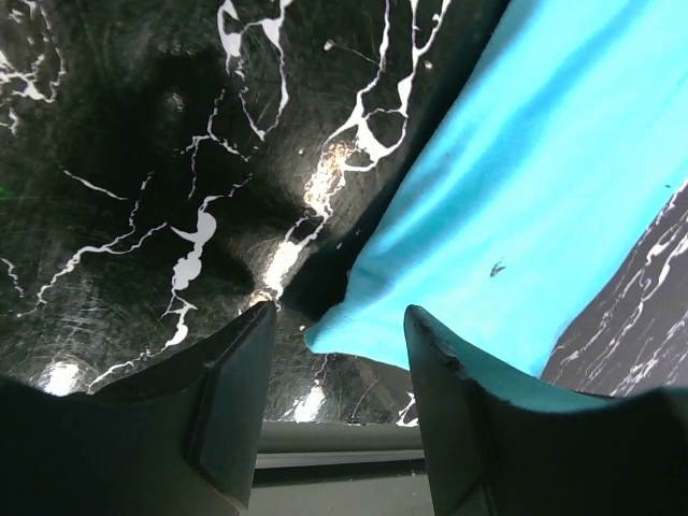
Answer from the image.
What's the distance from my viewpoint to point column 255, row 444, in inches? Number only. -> 4.7
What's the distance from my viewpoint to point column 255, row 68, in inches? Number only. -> 4.7
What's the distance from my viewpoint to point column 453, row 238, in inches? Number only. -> 7.0
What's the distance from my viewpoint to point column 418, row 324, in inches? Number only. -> 5.1
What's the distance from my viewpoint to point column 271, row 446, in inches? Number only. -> 8.2
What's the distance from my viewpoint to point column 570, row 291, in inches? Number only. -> 10.4
